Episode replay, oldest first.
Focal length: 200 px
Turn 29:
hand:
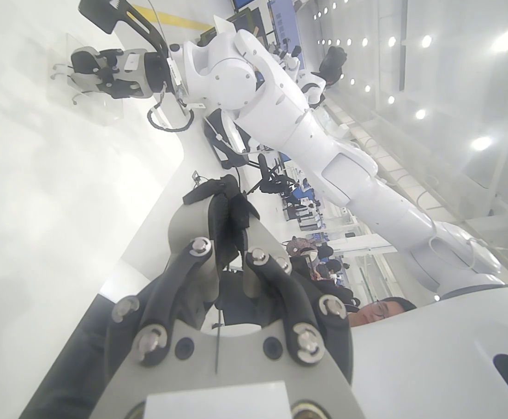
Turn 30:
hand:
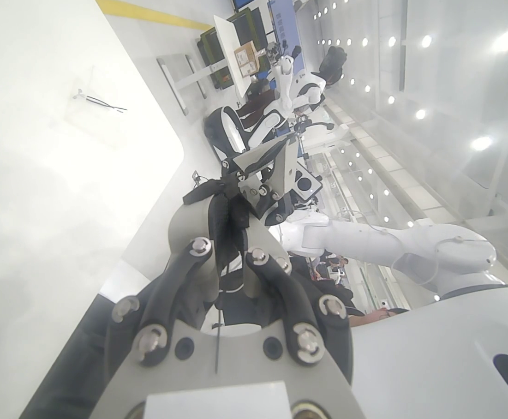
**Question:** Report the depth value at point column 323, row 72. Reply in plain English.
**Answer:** 7 feet from the camera.

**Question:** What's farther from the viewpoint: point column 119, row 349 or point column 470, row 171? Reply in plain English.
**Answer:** Point column 470, row 171 is more distant.

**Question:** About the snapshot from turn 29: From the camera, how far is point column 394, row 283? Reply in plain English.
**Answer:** 15 feet from the camera.

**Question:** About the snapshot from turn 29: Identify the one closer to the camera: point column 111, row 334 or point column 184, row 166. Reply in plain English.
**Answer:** Point column 111, row 334, I think.

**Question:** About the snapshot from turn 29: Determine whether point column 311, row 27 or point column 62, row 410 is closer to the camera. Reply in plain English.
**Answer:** Point column 62, row 410, I think.

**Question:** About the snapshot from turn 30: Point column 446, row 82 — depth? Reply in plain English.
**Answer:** Estimated at 13 feet.

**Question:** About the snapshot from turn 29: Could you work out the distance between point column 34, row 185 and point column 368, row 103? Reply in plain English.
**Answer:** 23 feet or so.

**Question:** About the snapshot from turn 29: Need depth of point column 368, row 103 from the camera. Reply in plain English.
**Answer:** Looks like 19 feet.

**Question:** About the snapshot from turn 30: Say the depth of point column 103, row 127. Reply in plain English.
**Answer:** About 1 foot from the camera.

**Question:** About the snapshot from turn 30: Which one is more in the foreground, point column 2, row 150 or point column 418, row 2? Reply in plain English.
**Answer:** The closer one is point column 2, row 150.

